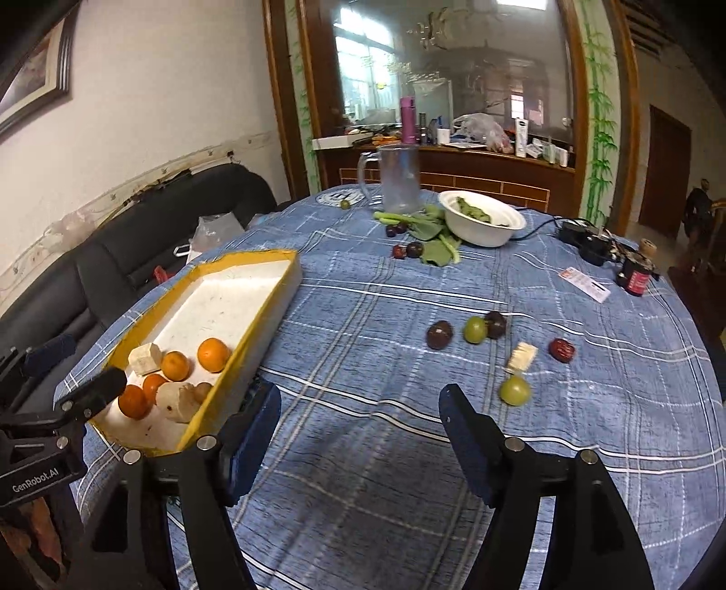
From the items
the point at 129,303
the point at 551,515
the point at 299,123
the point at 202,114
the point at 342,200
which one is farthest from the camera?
the point at 299,123

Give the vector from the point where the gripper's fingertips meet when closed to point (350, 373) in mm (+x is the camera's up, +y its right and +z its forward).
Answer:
(-18, -8, 116)

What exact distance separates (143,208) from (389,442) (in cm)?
124.0

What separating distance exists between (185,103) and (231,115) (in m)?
0.316

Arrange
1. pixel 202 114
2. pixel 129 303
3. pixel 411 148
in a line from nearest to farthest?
1. pixel 411 148
2. pixel 129 303
3. pixel 202 114

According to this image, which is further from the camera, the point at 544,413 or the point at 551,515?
the point at 544,413

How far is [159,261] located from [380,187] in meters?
0.870

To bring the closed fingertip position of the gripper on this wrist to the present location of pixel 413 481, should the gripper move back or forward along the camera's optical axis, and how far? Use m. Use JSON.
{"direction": "forward", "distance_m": 0.033}

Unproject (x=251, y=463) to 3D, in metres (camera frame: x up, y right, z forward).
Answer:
(-0.045, -0.032, 0.070)

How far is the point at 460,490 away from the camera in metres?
0.151

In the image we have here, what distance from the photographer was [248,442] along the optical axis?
0.237ft

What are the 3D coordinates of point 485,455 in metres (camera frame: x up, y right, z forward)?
(-0.041, 0.037, 0.066)

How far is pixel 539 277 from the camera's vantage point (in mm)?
330

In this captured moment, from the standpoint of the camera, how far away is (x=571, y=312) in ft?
0.868

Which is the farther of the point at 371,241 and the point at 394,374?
the point at 371,241

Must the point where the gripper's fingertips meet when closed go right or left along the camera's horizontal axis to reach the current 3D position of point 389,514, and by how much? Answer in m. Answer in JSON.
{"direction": "right", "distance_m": 0.019}

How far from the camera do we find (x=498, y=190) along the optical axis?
92.6 cm

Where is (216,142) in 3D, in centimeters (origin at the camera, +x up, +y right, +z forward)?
(93.8, -77.9, 118.0)

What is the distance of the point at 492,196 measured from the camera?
3.119 ft

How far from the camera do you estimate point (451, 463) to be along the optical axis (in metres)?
0.169

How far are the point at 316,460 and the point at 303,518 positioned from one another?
47 millimetres

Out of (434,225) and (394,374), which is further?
(434,225)

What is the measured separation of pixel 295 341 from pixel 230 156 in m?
1.307

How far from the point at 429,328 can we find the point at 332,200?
1.609 feet

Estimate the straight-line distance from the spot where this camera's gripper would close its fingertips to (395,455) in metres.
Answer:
0.086

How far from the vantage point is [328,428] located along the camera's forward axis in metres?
0.202

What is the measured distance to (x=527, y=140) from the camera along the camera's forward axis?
836mm
